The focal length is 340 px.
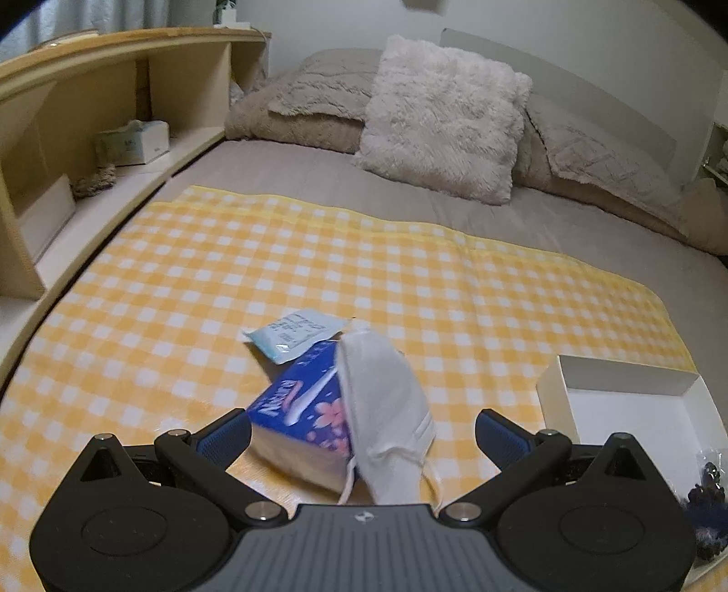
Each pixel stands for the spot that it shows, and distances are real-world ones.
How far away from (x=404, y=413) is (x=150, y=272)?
33.9 centimetres

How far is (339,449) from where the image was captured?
0.197 m

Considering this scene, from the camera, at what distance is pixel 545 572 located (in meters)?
0.037

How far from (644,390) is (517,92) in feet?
2.178

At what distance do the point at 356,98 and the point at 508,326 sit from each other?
0.638 meters

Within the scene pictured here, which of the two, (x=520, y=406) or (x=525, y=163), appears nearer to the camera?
(x=520, y=406)

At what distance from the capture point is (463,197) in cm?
66.8

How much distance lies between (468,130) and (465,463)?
2.099 ft

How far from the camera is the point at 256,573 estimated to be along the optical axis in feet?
0.139

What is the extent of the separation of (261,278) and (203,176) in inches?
13.67

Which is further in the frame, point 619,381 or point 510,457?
point 619,381

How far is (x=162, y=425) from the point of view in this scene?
0.237m

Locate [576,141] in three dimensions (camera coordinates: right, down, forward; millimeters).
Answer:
(616, -550, 726)

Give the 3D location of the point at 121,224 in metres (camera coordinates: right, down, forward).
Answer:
(-0.379, -0.168, 0.412)

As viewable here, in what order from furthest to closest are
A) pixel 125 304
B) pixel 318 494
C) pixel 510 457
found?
pixel 125 304 → pixel 318 494 → pixel 510 457

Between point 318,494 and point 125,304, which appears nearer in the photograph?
point 318,494

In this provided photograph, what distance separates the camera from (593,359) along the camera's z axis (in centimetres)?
31.4

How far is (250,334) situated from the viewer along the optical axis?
30.7 centimetres

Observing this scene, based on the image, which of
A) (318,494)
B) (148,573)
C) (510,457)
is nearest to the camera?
(148,573)

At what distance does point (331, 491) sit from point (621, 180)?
1.125m

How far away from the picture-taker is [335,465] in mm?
201

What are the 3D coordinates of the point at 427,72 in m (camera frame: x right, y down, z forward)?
(0.137, -0.560, 0.566)

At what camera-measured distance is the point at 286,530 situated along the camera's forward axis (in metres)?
0.054
